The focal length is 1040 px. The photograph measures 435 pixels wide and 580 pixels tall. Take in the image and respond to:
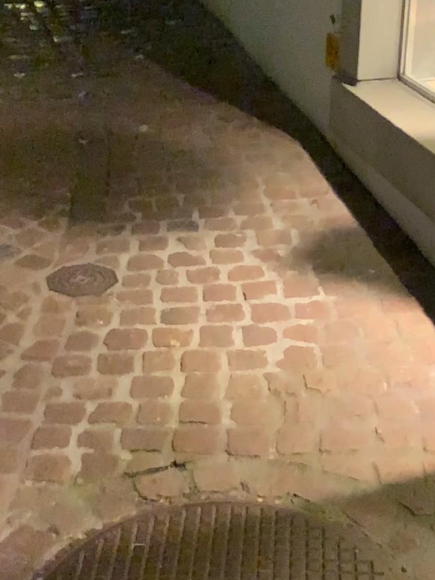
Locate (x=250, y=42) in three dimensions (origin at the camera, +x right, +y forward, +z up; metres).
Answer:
(0.14, 4.58, 1.06)

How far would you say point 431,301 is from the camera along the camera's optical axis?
2.73 m

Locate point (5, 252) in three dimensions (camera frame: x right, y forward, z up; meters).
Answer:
(-0.60, 2.99, 0.11)

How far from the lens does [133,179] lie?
11.4 feet

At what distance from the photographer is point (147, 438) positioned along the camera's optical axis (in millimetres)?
2235

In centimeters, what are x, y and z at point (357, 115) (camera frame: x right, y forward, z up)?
(44, 328, 54)

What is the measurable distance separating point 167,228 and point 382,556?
4.92ft

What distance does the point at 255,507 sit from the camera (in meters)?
2.04

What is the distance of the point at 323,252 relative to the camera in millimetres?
2996

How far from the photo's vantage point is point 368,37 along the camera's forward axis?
131 inches

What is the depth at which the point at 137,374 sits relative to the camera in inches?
96.4

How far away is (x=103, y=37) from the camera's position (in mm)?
4974

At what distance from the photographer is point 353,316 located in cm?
267
